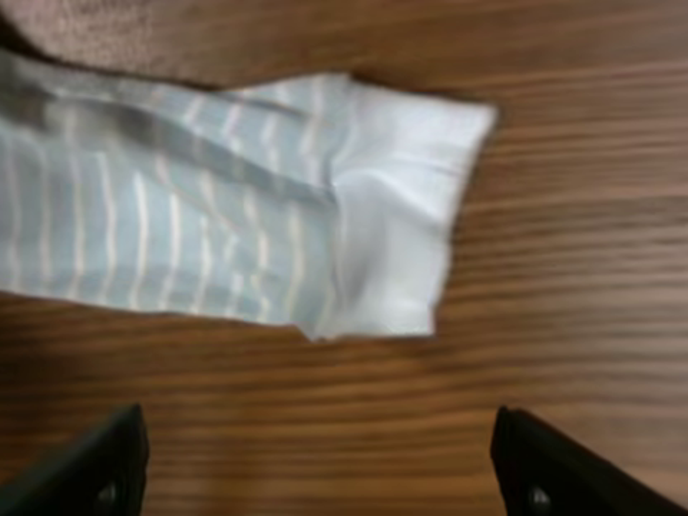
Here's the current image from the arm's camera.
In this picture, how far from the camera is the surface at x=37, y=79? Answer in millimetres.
119 millimeters

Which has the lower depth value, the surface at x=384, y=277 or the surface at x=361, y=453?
the surface at x=384, y=277

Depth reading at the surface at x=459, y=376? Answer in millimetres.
151 millimeters

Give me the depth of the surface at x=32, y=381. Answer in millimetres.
170 millimeters

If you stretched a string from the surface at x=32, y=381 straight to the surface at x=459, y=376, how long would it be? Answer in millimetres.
155 millimeters

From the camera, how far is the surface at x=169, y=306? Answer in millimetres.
148 millimeters

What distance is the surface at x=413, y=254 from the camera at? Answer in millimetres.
131 millimeters

